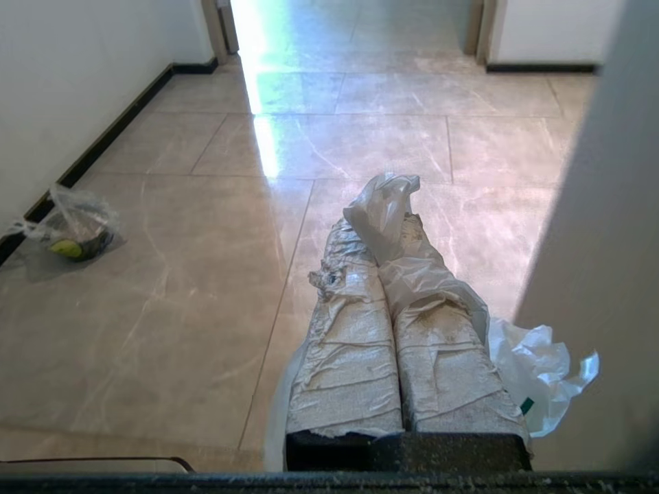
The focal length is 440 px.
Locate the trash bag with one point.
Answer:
(539,371)

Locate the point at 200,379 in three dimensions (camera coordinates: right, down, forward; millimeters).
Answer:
(-269, 275, 921)

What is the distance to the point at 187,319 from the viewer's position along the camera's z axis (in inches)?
40.75

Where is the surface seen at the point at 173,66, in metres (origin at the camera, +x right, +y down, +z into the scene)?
(-0.727, -0.836, 2.067)

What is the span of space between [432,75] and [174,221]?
1.264m

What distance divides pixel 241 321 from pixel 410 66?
1.487 meters

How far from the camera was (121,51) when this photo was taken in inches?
67.10

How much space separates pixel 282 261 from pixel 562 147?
3.307ft

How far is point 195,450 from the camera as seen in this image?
81.4 cm

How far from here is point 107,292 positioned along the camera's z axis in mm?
1116

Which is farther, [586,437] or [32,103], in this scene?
[32,103]

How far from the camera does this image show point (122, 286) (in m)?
1.127

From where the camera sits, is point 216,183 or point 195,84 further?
point 195,84

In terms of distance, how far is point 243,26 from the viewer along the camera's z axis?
2.533 meters

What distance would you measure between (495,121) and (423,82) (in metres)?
0.408

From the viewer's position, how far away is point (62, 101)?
56.01 inches

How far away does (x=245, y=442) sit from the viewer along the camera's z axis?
2.684 ft

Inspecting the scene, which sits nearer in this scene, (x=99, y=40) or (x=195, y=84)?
(x=99, y=40)
